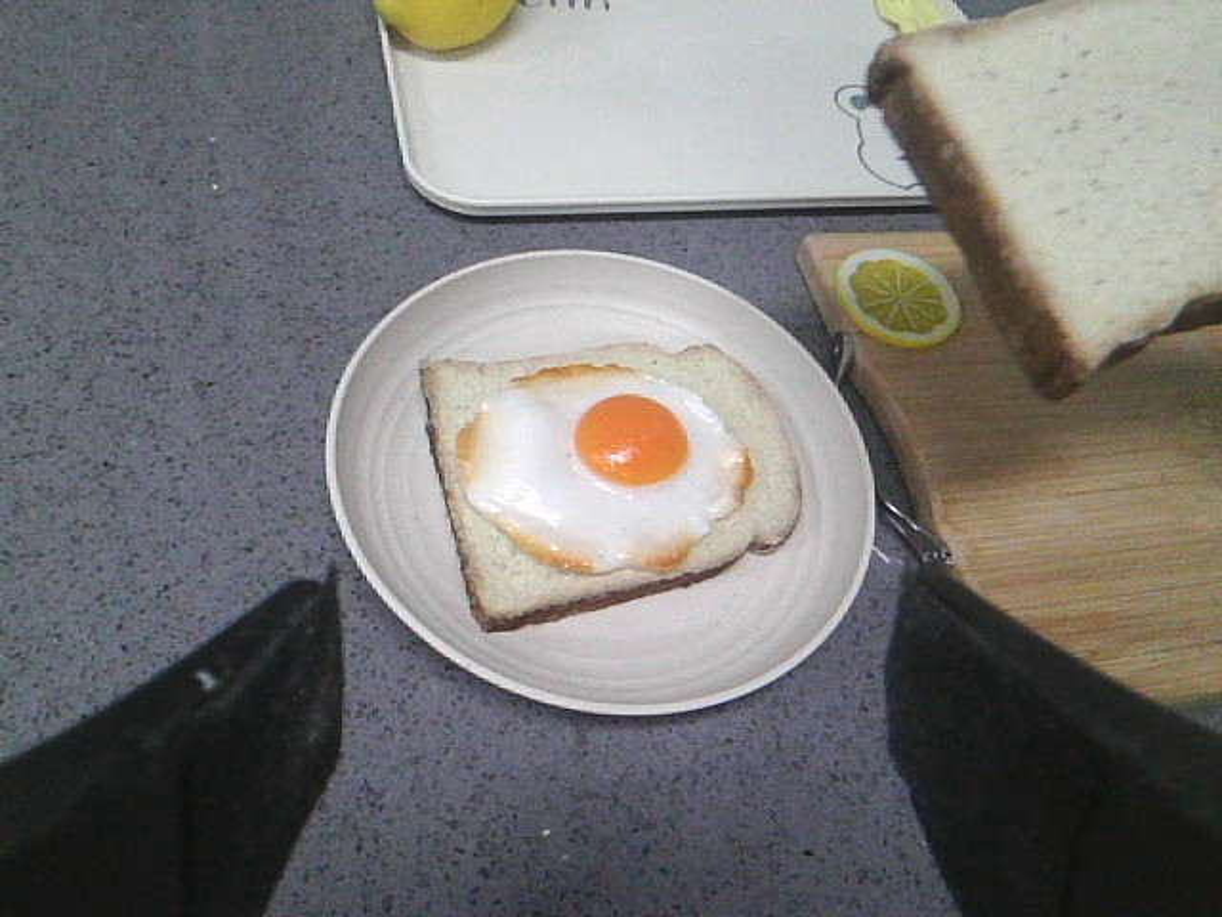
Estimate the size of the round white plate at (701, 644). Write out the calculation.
Real size ≈ 19.4 cm
Edge pixels: (333, 409), (867, 555)
Size in the image = sqrt((867 - 333)^2 + (555 - 409)^2) = 554 px
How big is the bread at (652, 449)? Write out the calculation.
Real size ≈ 13.3 cm
Edge pixels: (446, 502), (779, 418)
Size in the image = sqrt((779 - 446)^2 + (502 - 418)^2) = 343 px
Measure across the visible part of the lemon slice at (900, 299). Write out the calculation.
Real size ≈ 5.9 cm
Edge pixels: (839, 269), (955, 327)
Size in the image = sqrt((955 - 839)^2 + (327 - 269)^2) = 130 px
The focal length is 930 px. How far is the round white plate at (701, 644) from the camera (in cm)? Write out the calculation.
Depth = focal length * real size / size in the image = 930 * 19.4 / 554 = 32.6 cm
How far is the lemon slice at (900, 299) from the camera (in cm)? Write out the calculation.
Depth = focal length * real size / size in the image = 930 * 5.9 / 130 = 42.2 cm
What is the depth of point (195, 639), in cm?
29.4
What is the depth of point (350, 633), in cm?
30.3
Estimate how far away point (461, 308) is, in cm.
37.4
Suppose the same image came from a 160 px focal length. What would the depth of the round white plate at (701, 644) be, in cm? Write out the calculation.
Depth = focal length * real size / size in the image = 160 * 19.4 / 554 = 5.6 cm
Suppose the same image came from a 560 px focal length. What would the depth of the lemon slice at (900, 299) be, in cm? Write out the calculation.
Depth = focal length * real size / size in the image = 560 * 5.9 / 130 = 25.4 cm
